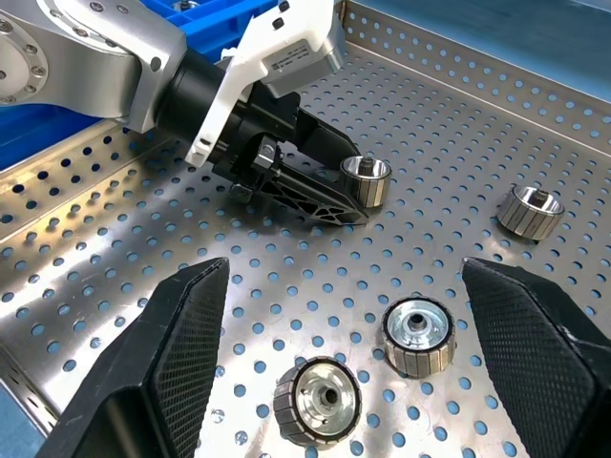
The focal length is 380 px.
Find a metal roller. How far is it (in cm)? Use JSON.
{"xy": [418, 324], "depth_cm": 18.4}
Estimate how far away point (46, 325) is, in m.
0.20
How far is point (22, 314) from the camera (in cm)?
20.3
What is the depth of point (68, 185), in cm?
24.4
